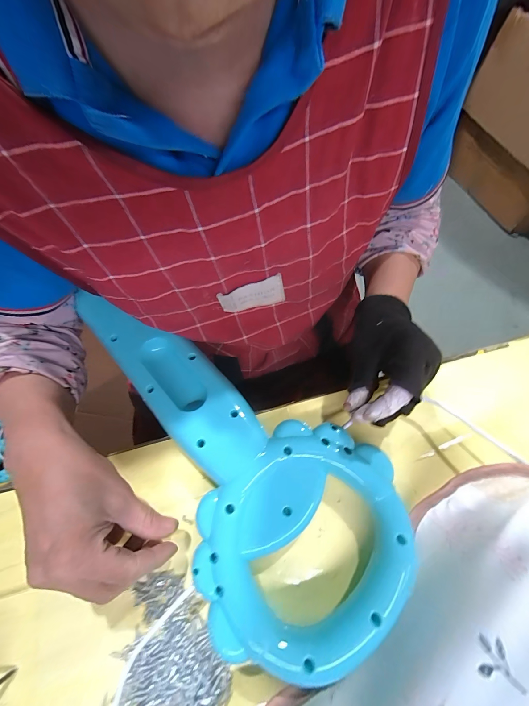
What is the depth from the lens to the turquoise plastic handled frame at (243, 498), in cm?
26.7
